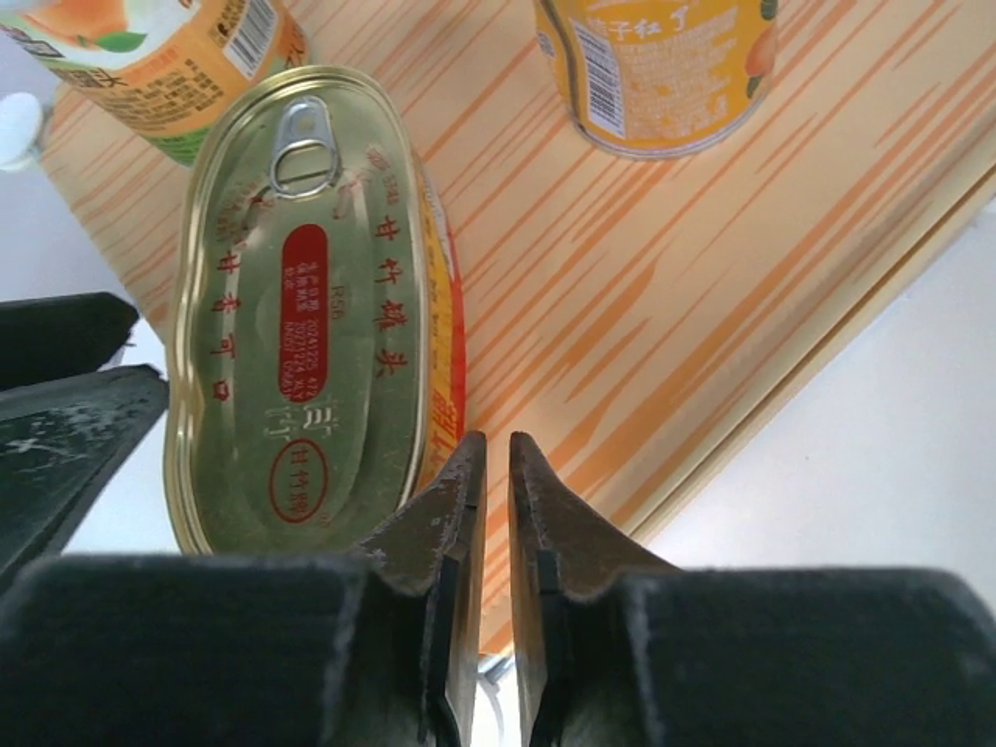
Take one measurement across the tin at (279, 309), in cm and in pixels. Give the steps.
Real size: about 7.8 cm
Opposite edges: (173, 309), (461, 309)
Size in pixels = 461 - 173 = 288 px
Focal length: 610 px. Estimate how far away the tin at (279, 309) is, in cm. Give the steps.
Depth = focal length * real size / size in pixels = 610 * 7.8 / 288 = 16.5 cm
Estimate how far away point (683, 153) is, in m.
0.180
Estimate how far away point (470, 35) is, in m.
0.215
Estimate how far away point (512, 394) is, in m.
0.177
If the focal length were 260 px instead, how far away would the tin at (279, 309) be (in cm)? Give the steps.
Depth = focal length * real size / size in pixels = 260 * 7.8 / 288 = 7.0 cm
